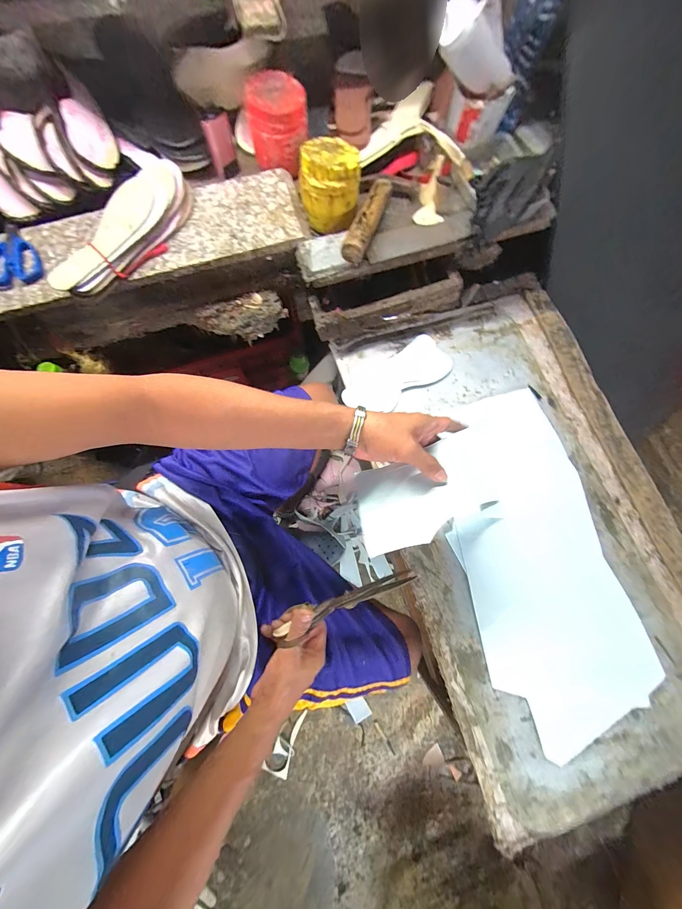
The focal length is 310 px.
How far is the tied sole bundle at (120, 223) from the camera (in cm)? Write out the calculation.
Opposite edges: (177, 166), (61, 292)
Real span: about 27.7 cm
Span in pixels = sqrt((177 - 61)^2 + (292 - 166)^2) = 171 px
Distance = focal length * real span / span in pixels = 310 * 27.7 / 171 = 50.2 cm
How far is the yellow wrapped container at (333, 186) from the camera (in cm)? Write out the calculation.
Opposite edges: (329, 136), (329, 234)
Real span: about 16.2 cm
Span in pixels = 234 - 136 = 98 px
Distance = focal length * real span / span in pixels = 310 * 16.2 / 98 = 51.2 cm
